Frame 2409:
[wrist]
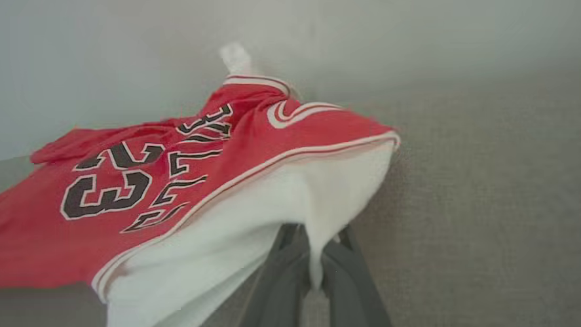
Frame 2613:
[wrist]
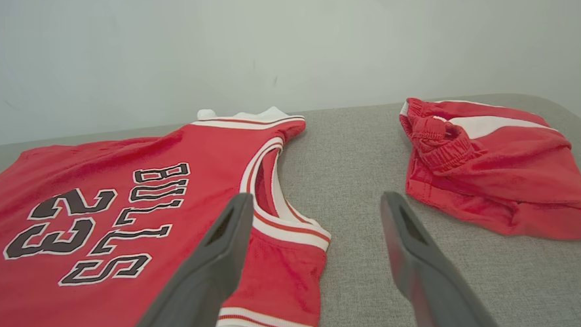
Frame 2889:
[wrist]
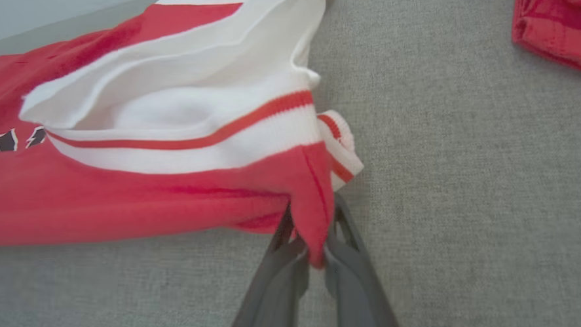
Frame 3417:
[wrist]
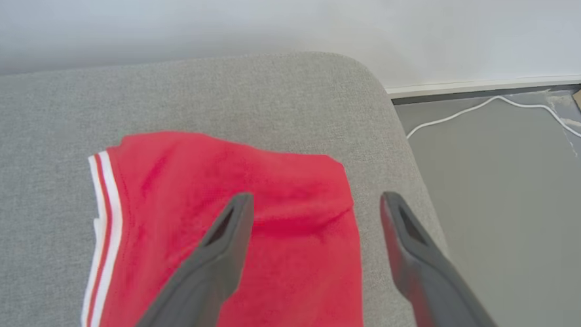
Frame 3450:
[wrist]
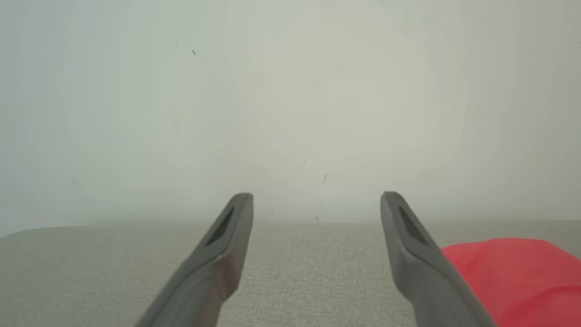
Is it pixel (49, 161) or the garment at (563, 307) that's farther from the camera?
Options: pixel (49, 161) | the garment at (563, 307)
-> pixel (49, 161)
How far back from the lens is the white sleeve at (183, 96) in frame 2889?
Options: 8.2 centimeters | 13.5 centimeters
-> 13.5 centimeters
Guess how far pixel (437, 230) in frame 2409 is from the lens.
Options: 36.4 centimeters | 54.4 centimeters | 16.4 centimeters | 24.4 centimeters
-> 16.4 centimeters
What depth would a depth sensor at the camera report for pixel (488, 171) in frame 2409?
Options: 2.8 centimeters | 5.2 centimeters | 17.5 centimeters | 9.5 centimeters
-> 17.5 centimeters
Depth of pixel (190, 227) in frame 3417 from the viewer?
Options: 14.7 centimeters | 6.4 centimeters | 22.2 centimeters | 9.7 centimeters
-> 22.2 centimeters
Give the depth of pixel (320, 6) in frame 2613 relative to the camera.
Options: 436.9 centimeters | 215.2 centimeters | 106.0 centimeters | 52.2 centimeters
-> 52.2 centimeters
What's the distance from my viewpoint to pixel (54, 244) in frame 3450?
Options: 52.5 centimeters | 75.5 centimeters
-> 52.5 centimeters
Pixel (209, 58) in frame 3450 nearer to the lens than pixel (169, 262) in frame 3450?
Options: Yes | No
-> No
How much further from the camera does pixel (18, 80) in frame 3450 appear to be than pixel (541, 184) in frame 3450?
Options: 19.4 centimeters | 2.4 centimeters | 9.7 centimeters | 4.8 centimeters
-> 19.4 centimeters
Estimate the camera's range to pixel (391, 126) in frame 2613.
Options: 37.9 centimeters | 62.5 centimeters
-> 37.9 centimeters
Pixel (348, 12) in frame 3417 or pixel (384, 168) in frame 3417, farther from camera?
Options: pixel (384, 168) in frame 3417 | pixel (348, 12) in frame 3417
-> pixel (348, 12) in frame 3417
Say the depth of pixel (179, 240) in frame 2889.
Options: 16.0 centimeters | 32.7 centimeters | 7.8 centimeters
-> 16.0 centimeters
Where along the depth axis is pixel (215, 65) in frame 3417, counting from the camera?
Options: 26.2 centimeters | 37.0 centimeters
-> 37.0 centimeters
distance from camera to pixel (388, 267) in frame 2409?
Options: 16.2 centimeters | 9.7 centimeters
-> 16.2 centimeters
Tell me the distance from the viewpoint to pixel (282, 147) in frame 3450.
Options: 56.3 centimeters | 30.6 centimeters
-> 56.3 centimeters
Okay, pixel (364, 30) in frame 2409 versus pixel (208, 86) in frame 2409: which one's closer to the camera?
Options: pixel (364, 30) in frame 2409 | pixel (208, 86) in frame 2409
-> pixel (364, 30) in frame 2409
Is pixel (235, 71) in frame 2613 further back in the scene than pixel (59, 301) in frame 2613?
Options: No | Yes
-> Yes
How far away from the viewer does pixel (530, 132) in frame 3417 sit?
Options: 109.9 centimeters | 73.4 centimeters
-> 73.4 centimeters
